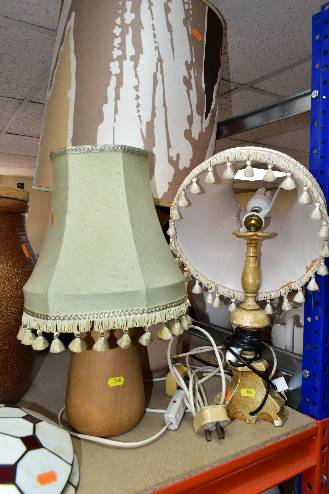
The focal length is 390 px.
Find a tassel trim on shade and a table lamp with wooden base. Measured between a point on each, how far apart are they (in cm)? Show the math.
Tassel trim on shade: pixel (105, 318), depth ≈ 54.9 cm
Table lamp with wooden base: pixel (103, 283), depth ≈ 55.2 cm
Offset across the image ≈ 4.9 cm
Depth offset = 55.2 − 54.9 = 0.3 cm
Total distance = √(offset across the image² + depth offset²) = √(4.9² + 0.3²) = 4.9 cm
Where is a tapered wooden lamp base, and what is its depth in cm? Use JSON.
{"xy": [101, 392], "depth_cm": 67.2}
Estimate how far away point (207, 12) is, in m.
0.830
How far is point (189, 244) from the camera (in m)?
0.825
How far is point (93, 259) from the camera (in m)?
0.561
